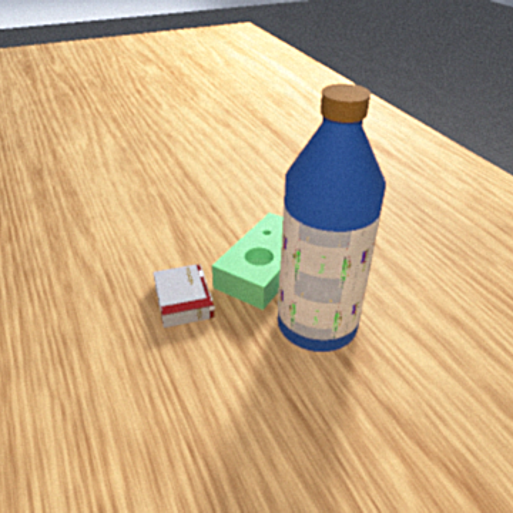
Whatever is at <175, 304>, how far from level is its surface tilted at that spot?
approximately 1 deg
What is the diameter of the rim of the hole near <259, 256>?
approximately 1.1 inches
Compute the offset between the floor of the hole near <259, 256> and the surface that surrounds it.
approximately 0.5 inches
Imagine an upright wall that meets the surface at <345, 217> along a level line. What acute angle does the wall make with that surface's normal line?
approximately 90 deg
